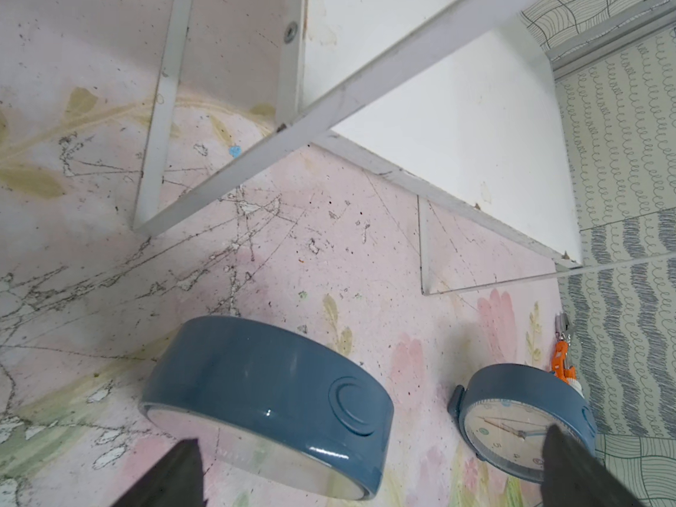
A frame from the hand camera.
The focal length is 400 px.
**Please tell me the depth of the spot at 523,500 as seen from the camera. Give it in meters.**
The spot at 523,500 sits 0.481 meters from the camera.

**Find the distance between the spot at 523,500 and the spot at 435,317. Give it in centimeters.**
A straight line from the spot at 523,500 to the spot at 435,317 would be 25.5 centimeters long.

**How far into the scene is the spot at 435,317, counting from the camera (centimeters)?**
Measured from the camera, the spot at 435,317 is 43.4 centimeters away.

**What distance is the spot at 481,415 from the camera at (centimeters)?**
The camera is separated from the spot at 481,415 by 39.1 centimeters.

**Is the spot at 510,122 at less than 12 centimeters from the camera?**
Nope.

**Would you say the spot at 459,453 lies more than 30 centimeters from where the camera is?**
Yep.

